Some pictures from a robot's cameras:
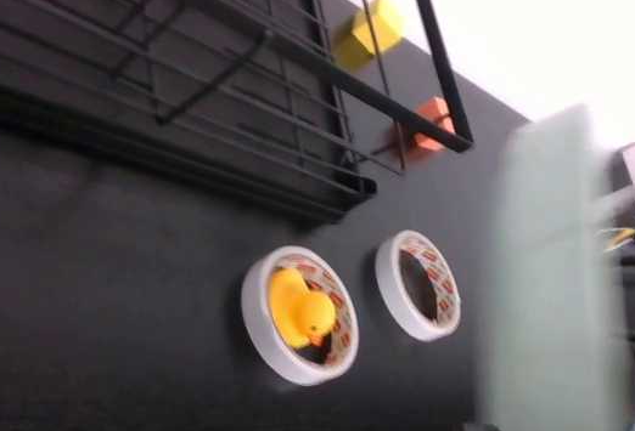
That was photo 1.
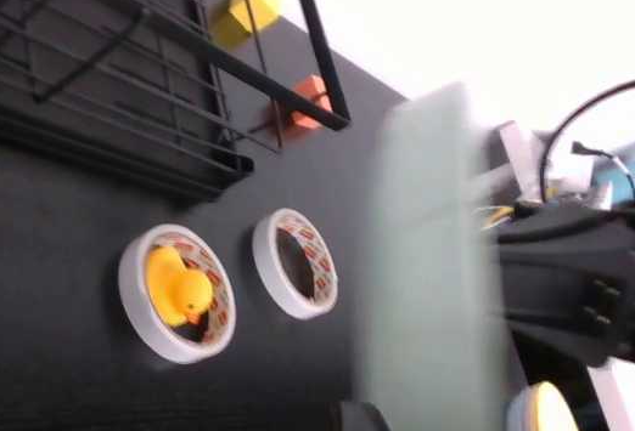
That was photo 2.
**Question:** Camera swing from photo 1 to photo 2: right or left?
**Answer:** Right

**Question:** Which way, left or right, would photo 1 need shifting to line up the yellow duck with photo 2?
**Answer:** Left

